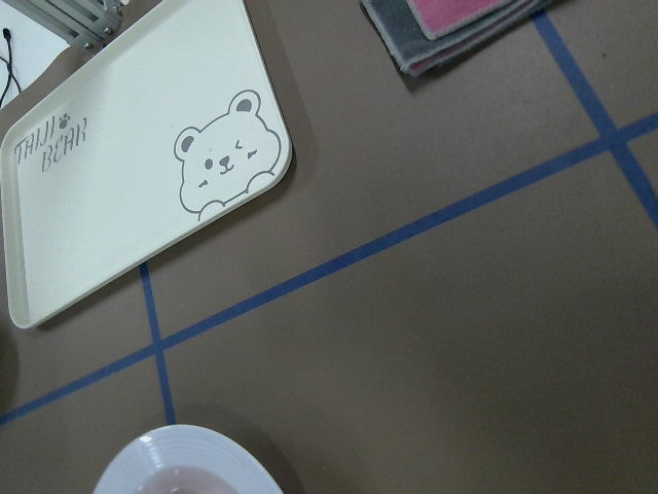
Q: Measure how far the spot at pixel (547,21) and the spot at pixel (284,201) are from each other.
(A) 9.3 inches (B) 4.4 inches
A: (A)
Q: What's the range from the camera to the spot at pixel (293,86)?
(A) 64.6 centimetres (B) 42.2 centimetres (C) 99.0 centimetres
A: (B)
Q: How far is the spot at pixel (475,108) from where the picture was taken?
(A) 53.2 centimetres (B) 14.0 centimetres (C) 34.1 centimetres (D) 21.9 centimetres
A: (C)
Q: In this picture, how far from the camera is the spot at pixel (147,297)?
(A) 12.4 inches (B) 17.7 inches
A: (B)
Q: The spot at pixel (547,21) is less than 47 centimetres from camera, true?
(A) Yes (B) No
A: (A)
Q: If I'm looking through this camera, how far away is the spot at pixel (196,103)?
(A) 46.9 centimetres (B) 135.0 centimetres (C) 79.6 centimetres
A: (A)
